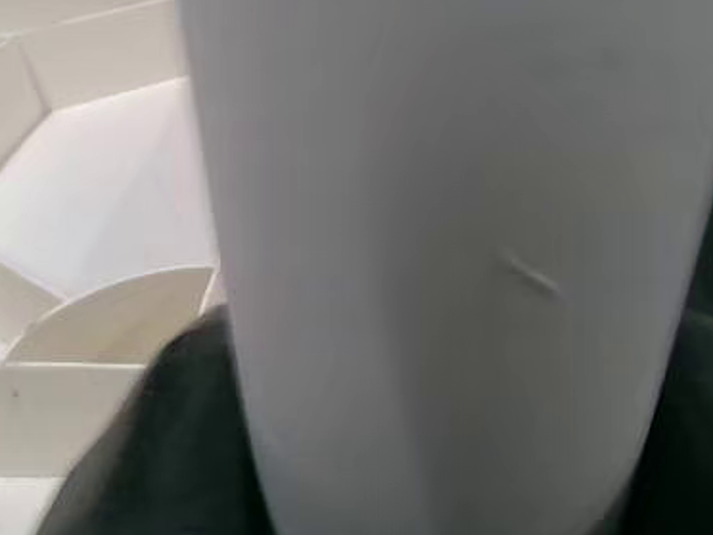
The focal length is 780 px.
Q: What's the z-distance of the point at (250, 518) from the camera? A rough figure will do.
A: Seen from the camera, the point at (250, 518) lies at a depth of 6 centimeters.
Q: Now determine: the point at (83, 135) or the point at (296, 466), which is farther from the camera?
A: Of the point at (83, 135) and the point at (296, 466), the more remote from the camera is the point at (83, 135).
Q: Find the distance between the point at (278, 349) and the camera. A rough figure will do.
A: The distance between the lens and the point at (278, 349) is 6 centimeters.
Q: Tell me the distance from the viewpoint to the point at (570, 413). A rough figure will do.
A: The range from the camera to the point at (570, 413) is 6 centimeters.
Q: Camera-to-point at (167, 361) range? A rough figure will do.
A: The depth of the point at (167, 361) is 7 centimeters.
